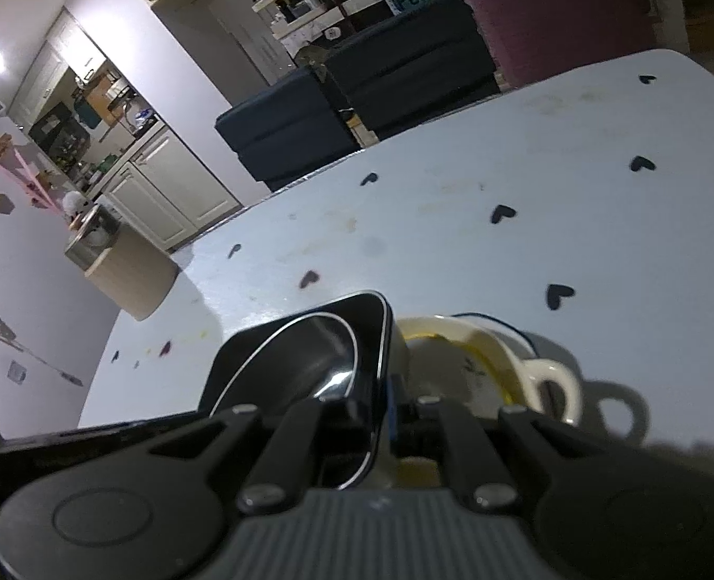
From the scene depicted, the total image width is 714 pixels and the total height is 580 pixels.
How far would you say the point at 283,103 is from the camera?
0.879 metres

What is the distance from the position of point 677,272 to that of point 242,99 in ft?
7.370

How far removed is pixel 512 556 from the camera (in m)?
0.038

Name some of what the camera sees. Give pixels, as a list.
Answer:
- glossy cream mug (491, 372)

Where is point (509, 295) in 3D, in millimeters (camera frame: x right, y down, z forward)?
(124, 4, 302)

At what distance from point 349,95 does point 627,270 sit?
31.85 inches

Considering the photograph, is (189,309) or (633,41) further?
(633,41)

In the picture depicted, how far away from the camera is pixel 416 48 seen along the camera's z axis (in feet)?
2.599

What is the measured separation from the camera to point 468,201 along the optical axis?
394 millimetres

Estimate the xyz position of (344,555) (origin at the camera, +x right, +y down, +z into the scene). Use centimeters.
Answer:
(-0.2, 3.3, 4.1)

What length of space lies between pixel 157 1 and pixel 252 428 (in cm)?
222.6

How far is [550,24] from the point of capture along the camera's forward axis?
1.200 m

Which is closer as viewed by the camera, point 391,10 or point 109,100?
point 391,10

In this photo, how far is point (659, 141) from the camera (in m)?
0.292

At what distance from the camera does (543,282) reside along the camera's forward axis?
0.290 metres

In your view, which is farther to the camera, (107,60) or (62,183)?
(107,60)

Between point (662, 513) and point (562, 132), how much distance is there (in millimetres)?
443

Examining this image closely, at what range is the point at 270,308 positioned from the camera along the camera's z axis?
1.546 ft
